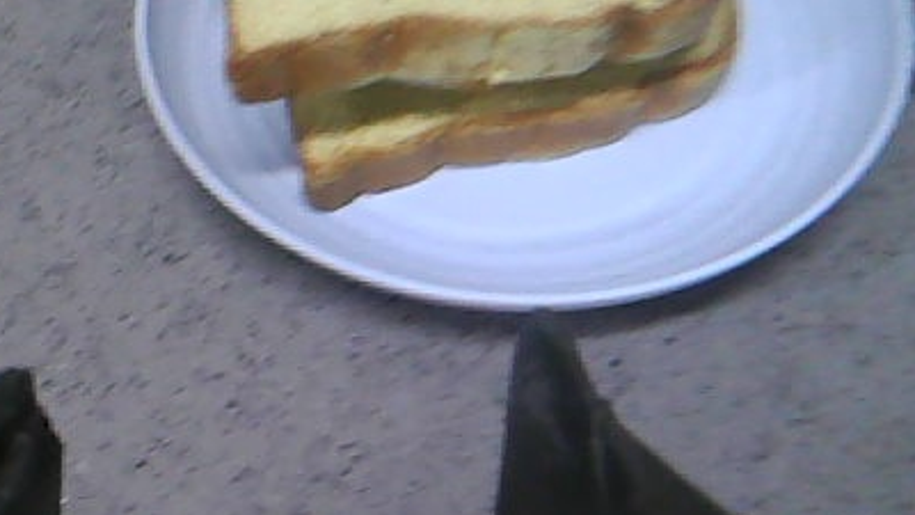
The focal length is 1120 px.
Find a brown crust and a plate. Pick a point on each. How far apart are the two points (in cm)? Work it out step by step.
Brown crust: pixel (543, 133), depth ≈ 32.3 cm
Plate: pixel (650, 214), depth ≈ 31.9 cm
Offset across the image ≈ 3.7 cm
Depth offset = 32.3 - 31.9 = 0.4 cm
Total distance = √(offset across the image² + depth offset²) = √(3.7² + 0.4²) = 3.7 cm
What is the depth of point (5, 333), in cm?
32.3
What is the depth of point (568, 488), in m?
0.101
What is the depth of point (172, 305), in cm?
32.2
